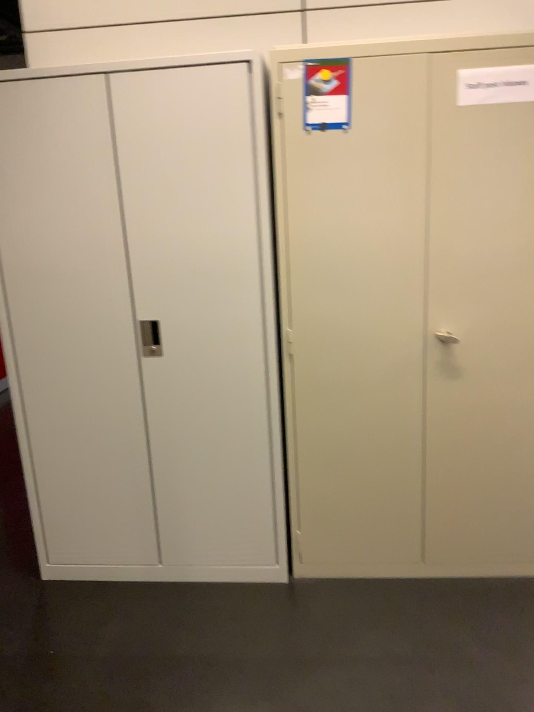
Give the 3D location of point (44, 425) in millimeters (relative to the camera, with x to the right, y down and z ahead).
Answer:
(-834, 292, 2240)

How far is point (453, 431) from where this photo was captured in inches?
84.3

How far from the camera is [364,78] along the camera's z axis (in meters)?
1.88

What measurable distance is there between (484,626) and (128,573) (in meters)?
1.32

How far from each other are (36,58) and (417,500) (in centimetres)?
230

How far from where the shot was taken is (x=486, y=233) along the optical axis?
77.5 inches

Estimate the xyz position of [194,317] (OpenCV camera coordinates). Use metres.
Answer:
(-0.25, -0.11, 2.08)

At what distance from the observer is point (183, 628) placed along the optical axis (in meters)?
2.08

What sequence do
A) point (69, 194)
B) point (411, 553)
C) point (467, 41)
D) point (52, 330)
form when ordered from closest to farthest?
point (467, 41)
point (69, 194)
point (52, 330)
point (411, 553)

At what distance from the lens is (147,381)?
2.15 metres

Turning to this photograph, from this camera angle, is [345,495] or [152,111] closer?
[152,111]

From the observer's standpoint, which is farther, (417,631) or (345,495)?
(345,495)

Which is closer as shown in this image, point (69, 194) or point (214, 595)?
point (69, 194)

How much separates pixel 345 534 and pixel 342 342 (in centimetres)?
76

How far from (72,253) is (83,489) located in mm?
903

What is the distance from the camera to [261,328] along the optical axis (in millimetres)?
2062

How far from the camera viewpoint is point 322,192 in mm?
1964

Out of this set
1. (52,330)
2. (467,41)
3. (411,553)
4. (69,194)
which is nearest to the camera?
(467,41)

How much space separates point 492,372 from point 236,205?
1.06m

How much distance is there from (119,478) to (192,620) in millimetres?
576

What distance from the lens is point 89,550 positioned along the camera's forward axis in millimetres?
2340

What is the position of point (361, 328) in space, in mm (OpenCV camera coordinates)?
(332, -69, 2061)

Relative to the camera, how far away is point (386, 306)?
2.04 metres
